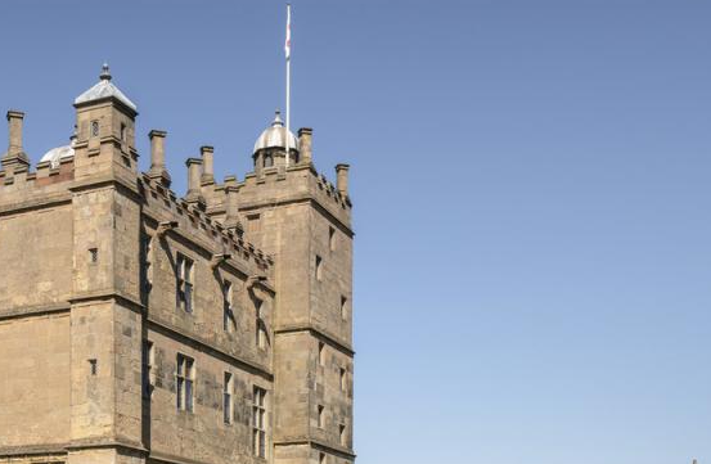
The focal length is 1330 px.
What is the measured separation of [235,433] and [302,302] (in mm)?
6538

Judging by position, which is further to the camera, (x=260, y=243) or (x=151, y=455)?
(x=260, y=243)

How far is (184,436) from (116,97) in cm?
1178

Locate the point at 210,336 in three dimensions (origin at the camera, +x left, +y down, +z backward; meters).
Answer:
(5.24, 3.76, -47.82)

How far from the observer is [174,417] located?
4436 cm

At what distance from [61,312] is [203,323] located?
23.3 feet

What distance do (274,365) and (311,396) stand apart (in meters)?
1.97

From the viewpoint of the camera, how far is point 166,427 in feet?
144

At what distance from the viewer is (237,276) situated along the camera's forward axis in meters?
50.6

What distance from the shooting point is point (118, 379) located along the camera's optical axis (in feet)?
132

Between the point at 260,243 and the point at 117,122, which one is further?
the point at 260,243

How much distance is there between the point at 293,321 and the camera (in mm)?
53247

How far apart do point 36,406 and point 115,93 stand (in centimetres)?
1027

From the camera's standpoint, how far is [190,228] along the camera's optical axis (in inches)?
1847

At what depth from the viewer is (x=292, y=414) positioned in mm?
52785

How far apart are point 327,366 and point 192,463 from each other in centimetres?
1097

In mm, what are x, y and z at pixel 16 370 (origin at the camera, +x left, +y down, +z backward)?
(10888, 4468, -42012)

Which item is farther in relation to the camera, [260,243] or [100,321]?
[260,243]

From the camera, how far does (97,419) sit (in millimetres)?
39799

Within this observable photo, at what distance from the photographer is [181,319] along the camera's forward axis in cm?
4555

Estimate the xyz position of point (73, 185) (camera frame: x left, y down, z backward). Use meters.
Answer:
(8.84, -1.46, -41.31)
